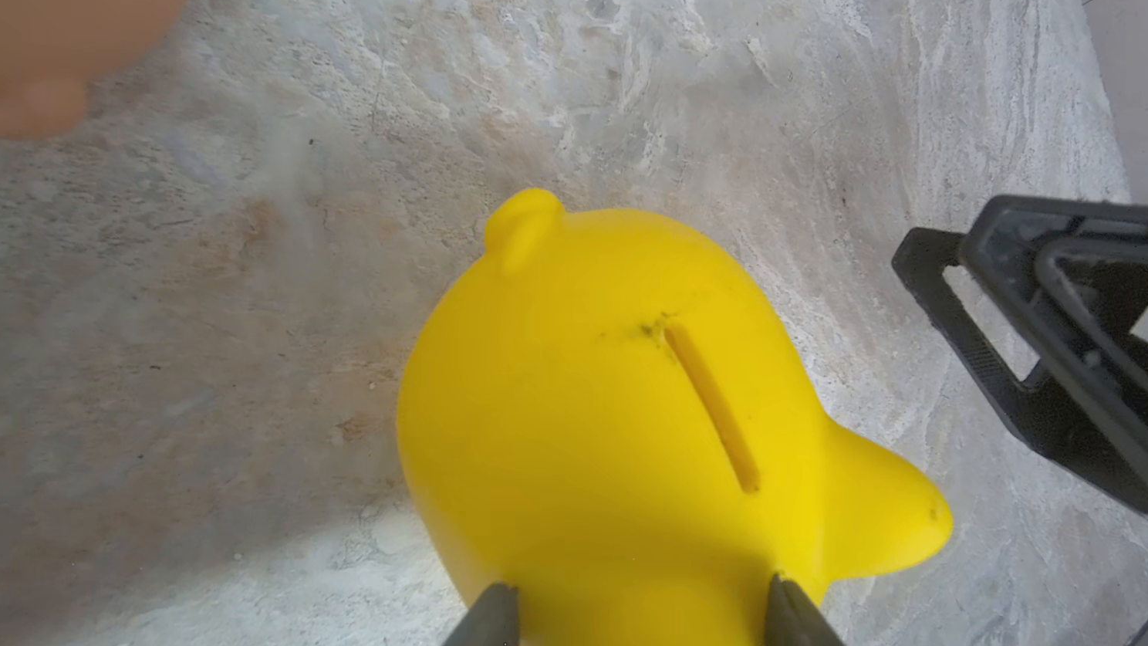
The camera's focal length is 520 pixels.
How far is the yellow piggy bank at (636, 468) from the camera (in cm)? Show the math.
Physical span ≈ 7.2 cm
Edges: (507, 583), (788, 335)
Span in the image = √((788 − 507)² + (583 − 335)²) = 375 px
Distance = focal length × physical span ÷ span in the image = 520 × 7.2 ÷ 375 = 10.0 cm
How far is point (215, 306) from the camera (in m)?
0.141
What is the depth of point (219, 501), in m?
0.137
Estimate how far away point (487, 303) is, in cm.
10.6
